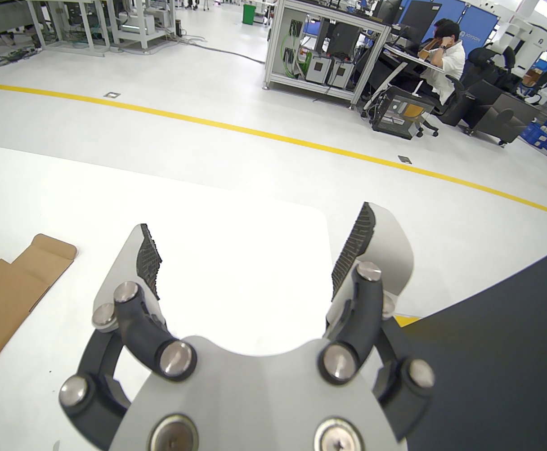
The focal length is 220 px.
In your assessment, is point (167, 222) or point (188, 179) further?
point (188, 179)

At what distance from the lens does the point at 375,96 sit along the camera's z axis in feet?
7.95

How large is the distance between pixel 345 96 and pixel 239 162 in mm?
1875

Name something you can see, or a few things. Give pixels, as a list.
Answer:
- carton (15, 281)

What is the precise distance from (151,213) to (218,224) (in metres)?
0.12

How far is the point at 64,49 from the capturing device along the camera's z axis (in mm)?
2442

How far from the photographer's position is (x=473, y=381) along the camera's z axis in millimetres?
545

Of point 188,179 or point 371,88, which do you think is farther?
point 371,88

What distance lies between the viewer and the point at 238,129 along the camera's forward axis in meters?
1.86

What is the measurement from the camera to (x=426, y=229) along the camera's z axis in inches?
60.20

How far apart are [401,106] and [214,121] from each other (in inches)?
77.80

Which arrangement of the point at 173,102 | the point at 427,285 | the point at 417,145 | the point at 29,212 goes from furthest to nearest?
the point at 417,145
the point at 173,102
the point at 427,285
the point at 29,212

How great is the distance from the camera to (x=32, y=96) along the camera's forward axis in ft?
5.56

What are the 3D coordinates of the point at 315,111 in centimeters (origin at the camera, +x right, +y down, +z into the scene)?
(46.7, -129.2, 240.0)

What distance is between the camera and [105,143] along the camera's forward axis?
1448mm

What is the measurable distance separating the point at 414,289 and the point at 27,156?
5.283 ft

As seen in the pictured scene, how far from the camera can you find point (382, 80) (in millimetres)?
2377

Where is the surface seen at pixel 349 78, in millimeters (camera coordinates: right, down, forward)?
(933, -1807, 2550)
